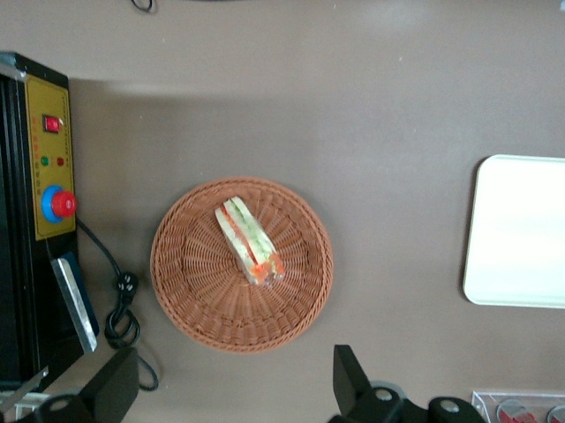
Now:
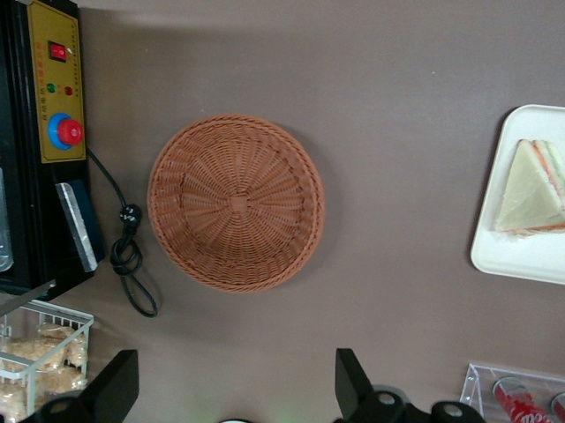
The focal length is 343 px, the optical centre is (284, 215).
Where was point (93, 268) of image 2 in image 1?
[93, 347]
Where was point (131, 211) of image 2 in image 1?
[128, 279]
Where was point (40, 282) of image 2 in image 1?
[32, 372]
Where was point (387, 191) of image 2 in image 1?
[384, 238]
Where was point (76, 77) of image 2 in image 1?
[66, 147]
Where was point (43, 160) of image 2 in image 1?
[37, 237]
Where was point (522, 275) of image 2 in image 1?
[508, 303]
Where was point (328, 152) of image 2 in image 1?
[327, 206]
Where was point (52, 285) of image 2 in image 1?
[45, 373]
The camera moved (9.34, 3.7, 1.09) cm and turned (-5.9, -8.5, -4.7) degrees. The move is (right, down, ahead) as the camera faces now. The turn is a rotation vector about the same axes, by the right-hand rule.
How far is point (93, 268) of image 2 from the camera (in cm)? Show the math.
Same point in image 1: (93, 347)
Lens distortion: small
Without the rotation = (93, 347) rotated by (5.9, 8.5, 4.7) degrees = (152, 288)
Disparity in x = 152 - 93 = 59 px
Pixels from centre = 152 - 284 = -132 px
Depth = (focal length × move right - pixels from centre × move ahead) / disparity = (343 × 9.34 - (-132) × 1.09) / 59 = (3203.62 - (-143.88)) / 59 = 3347.5 / 59 = 56.7 cm
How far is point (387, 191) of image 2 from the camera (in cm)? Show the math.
Same point in image 1: (384, 238)
Lens distortion: small
Without the rotation = (384, 238) rotated by (5.9, 8.5, 4.7) degrees = (441, 214)
Disparity in x = 441 - 387 = 54 px
Pixels from centre = 441 - 284 = 157 px
Depth = (focal length × move right - pixels from centre × move ahead) / disparity = (343 × 9.34 - 157 × 1.09) / 54 = (3203.62 - 171.13) / 54 = 3032.49 / 54 = 56.2 cm
